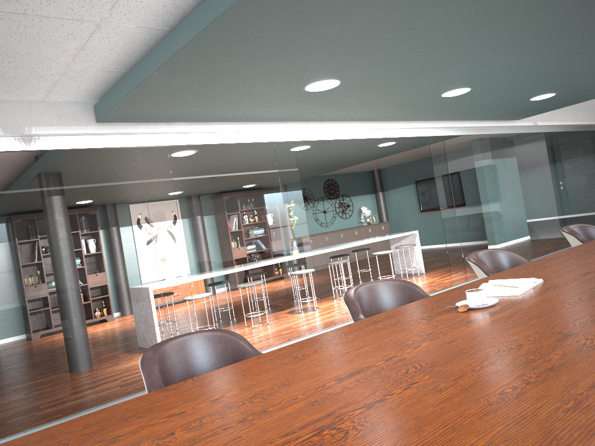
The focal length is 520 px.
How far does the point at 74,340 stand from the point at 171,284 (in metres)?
0.78

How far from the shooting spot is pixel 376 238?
25.5 ft

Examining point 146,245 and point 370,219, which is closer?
point 146,245

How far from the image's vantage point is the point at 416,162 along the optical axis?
1286 cm

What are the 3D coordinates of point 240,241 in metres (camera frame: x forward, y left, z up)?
(4.35, 0.48, -0.16)

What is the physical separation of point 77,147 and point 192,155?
88 centimetres

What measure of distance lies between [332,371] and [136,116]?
2.82 m

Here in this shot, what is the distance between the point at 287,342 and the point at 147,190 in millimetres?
1780

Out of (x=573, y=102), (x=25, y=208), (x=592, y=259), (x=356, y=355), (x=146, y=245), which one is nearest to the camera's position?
(x=356, y=355)

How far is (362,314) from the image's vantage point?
226 cm

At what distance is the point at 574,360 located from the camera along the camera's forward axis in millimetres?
1115

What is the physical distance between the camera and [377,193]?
539 inches

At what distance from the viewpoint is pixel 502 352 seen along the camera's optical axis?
4.11 ft

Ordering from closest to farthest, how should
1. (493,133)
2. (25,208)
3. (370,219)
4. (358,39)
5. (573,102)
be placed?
(358,39) < (25,208) < (573,102) < (493,133) < (370,219)

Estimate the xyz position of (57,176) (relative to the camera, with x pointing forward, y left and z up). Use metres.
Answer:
(3.53, 1.64, 0.32)

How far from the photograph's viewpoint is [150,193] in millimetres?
3915

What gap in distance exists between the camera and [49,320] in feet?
11.2

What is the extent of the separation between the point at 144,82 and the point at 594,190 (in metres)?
8.18

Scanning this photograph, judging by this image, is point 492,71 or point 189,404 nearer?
point 189,404

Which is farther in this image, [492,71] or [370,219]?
[370,219]

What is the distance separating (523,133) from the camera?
7406mm

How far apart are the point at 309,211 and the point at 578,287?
10.6 metres

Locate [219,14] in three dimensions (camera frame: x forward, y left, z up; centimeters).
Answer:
(220, 33, 89)
